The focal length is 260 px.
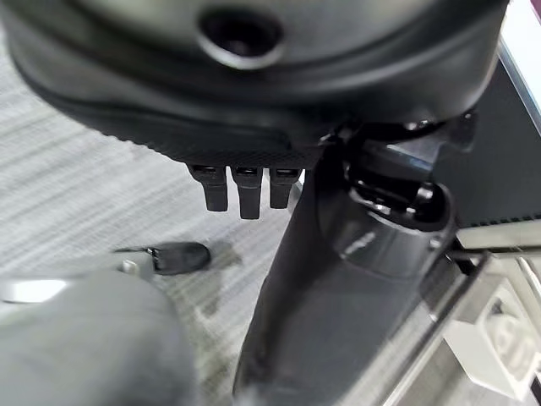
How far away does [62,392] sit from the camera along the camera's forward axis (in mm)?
153

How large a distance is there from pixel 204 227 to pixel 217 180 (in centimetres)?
50.0

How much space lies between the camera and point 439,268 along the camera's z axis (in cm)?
83.7

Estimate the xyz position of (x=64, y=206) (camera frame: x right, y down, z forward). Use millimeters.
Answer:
(-434, -11, 511)

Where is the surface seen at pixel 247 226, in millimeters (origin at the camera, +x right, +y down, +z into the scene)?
(-90, 34, 646)

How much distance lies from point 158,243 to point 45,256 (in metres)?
0.197

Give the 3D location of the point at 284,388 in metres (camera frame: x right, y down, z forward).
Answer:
(0.000, 0.052, 0.076)

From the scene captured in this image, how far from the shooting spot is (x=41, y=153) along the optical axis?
509mm

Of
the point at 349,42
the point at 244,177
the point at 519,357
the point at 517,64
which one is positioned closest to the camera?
the point at 349,42

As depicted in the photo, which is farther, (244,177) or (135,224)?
(135,224)

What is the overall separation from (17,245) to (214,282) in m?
0.372

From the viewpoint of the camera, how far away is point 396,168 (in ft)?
0.183

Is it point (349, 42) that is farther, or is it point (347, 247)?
point (347, 247)

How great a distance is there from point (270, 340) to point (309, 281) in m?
0.027

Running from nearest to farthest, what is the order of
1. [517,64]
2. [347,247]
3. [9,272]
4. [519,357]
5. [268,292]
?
[347,247], [268,292], [517,64], [9,272], [519,357]

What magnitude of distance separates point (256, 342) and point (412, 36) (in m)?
0.088

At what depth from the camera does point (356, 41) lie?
38 mm

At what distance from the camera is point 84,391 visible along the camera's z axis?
0.157 meters

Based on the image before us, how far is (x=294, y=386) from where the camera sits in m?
0.074

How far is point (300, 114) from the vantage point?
5.0 centimetres

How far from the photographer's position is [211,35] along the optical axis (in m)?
0.040

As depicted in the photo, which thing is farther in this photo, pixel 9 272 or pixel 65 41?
pixel 9 272
